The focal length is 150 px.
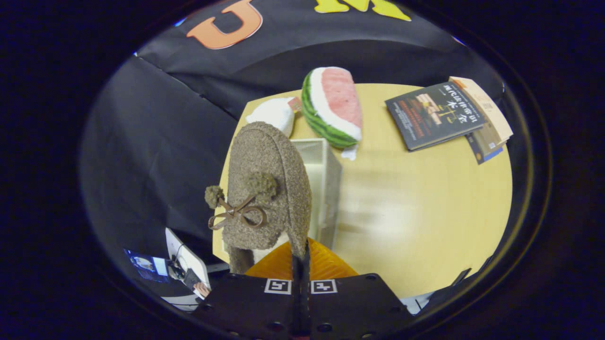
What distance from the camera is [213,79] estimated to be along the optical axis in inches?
19.84

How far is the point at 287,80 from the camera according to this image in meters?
0.554

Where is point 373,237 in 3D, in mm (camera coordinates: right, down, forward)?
(153, 171, 295)

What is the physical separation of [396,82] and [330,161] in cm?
58.5

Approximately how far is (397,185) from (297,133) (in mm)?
330

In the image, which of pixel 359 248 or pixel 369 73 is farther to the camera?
pixel 369 73

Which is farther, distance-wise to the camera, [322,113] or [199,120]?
[199,120]

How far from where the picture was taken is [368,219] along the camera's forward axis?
0.314 metres

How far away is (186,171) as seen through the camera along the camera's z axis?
25.38 inches

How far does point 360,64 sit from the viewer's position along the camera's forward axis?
0.410m

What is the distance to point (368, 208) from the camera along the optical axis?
32.2 cm

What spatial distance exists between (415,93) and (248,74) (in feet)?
2.171

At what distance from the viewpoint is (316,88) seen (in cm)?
30.6

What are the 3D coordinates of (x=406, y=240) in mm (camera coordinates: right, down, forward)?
(231, 181, 262)

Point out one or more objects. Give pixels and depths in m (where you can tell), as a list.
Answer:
- white plush (274, 115): 0.370 m
- watermelon-slice plush (333, 106): 0.297 m
- white storage box (325, 184): 0.217 m
- brown fleecy shoe (264, 189)
- wooden table (416, 212): 0.276 m

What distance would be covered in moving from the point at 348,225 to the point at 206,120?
0.911 metres

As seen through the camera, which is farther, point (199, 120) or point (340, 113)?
point (199, 120)

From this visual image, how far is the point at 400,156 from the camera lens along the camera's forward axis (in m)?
0.333
